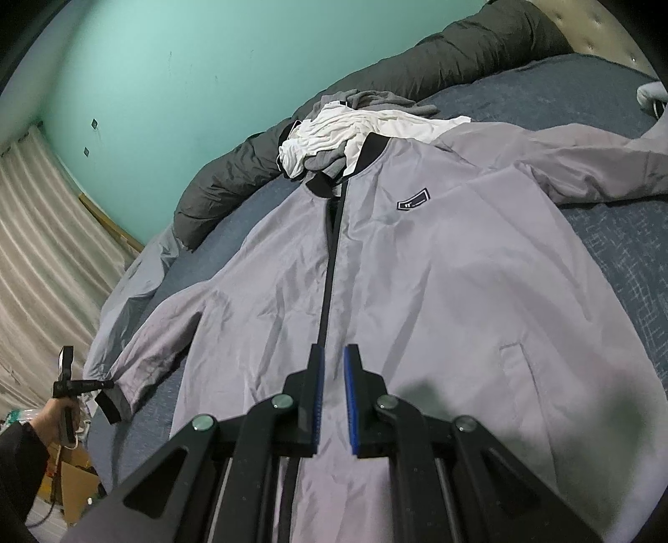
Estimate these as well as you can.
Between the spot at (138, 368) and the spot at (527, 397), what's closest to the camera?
When the spot at (138, 368) and the spot at (527, 397) are compared by distance to the camera, the closer is the spot at (527, 397).
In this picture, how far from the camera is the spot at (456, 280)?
From the viewpoint of this photo, the spot at (456, 280) is 0.176 meters away.
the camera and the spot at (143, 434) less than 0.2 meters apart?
No
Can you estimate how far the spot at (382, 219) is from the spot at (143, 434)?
The distance of the spot at (143, 434) from the spot at (382, 219) is about 0.545 meters.
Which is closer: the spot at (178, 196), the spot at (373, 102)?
For the spot at (178, 196) versus the spot at (373, 102), closer to the camera is the spot at (373, 102).
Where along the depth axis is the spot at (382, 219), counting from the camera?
The distance from the camera to the spot at (382, 219) is 0.275 meters.
